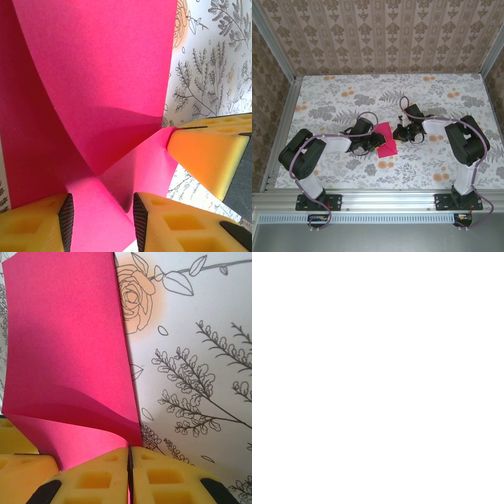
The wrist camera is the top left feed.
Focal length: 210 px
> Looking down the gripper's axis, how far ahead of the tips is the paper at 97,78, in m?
0.017m
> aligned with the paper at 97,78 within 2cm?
no
